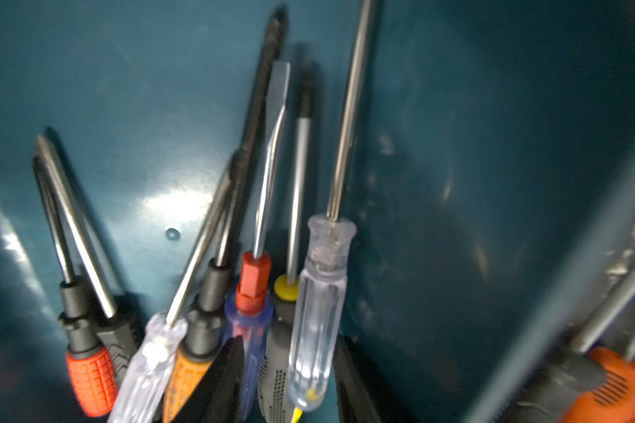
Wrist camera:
For alignment with the orange gridded handle at (91, 372), what lateral step should the arm take?
Roughly 3.5 in to the left for the orange gridded handle at (91, 372).
For alignment with the screwdriver at (249, 310), what lateral step should the arm take?
Roughly 0.6 in to the left for the screwdriver at (249, 310).
Tell me how far into the scene the screwdriver at (249, 310) sits, measured from the camera.
I'd say 3.4 in.
